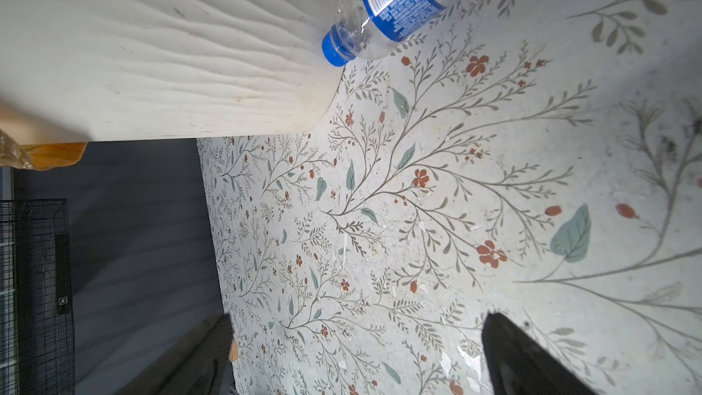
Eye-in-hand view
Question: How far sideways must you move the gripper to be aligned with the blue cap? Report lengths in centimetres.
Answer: 1.5 centimeters to the left

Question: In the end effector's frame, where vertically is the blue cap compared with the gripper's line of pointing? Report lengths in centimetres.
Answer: 7.4 centimeters up

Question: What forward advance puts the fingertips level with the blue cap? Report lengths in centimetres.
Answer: 19.8 centimeters

